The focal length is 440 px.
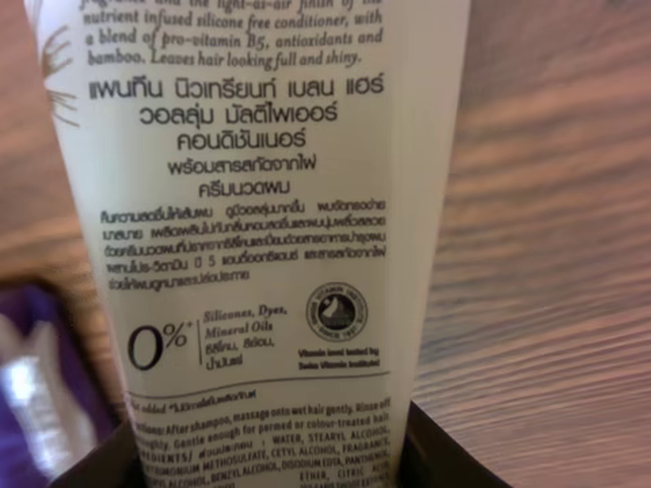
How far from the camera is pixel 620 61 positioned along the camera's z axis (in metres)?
0.11

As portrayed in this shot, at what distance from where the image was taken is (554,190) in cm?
12.4

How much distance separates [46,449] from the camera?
113 mm

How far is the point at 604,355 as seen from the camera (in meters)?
0.15

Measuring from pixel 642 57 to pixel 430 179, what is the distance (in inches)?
3.27

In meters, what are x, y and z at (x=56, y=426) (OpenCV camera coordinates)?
(-0.076, 0.052, 0.117)

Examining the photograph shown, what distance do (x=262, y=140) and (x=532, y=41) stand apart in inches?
3.24

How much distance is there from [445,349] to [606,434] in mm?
74

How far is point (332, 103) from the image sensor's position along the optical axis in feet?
0.19

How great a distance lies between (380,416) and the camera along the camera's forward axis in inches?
2.47

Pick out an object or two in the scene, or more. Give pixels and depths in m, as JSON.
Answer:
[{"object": "cream conditioner tube", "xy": [250, 204], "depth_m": 0.056}]

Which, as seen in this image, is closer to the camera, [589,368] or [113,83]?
[113,83]

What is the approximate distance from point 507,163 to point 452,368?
0.231 ft

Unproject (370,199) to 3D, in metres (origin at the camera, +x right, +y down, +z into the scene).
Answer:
(0.006, -0.006, 0.060)

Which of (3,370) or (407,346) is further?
(3,370)

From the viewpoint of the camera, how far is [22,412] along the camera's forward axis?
0.10 meters

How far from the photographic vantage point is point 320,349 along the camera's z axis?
0.06 metres

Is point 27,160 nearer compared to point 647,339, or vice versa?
point 27,160
